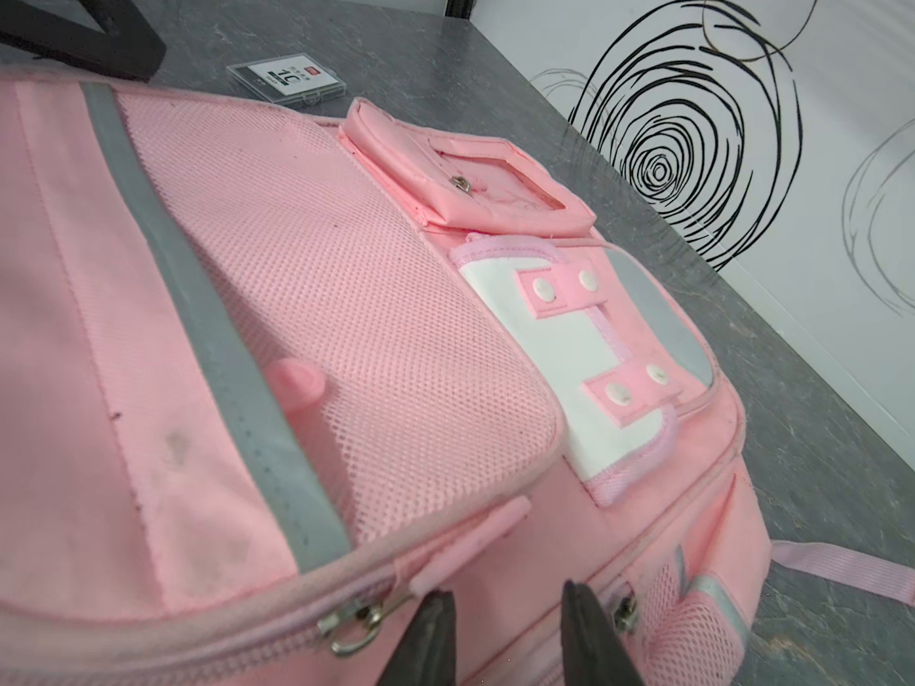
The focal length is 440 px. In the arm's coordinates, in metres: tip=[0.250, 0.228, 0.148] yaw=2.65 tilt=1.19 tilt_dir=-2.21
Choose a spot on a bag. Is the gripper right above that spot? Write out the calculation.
Bag: at (291, 369)
Spot straight below the gripper: (464, 630)
Offset right in the image: about -0.056 m
Offset up in the image: about 0.053 m
Image right, in the arm's axes = (cos(yaw), sin(yaw)) = (cos(2.65), sin(2.65)) = (-0.882, 0.472)
Image up, in the arm's axes = (-sin(yaw), cos(yaw)) = (-0.472, -0.882)
Move = offset right * image right + offset up * image up = -0.056 * (-0.882, 0.472) + 0.053 * (-0.472, -0.882) = (0.024, -0.073) m
Target = tip + move = (0.250, 0.228) + (0.024, -0.073) = (0.274, 0.155) m
Distance to move = sqrt(0.024^2 + (-0.073)^2) = 0.077 m
Lined up (within 0.02 m)? 0.077 >= 0.02, so no
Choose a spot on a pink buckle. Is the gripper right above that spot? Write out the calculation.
Pink buckle: at (632, 388)
Spot straight below the gripper: (464, 630)
Offset right in the image: about 0.076 m
Offset up in the image: about 0.094 m
Image right, in the arm's axes = (cos(yaw), sin(yaw)) = (cos(2.65), sin(2.65)) = (-0.882, 0.472)
Image up, in the arm's axes = (-sin(yaw), cos(yaw)) = (-0.472, -0.882)
Move = offset right * image right + offset up * image up = 0.076 * (-0.882, 0.472) + 0.094 * (-0.472, -0.882) = (-0.111, -0.047) m
Target = tip + move = (0.250, 0.228) + (-0.111, -0.047) = (0.139, 0.181) m
Distance to move = sqrt((-0.111)^2 + (-0.047)^2) = 0.121 m
Lined up (within 0.02 m)? 0.121 >= 0.02, so no
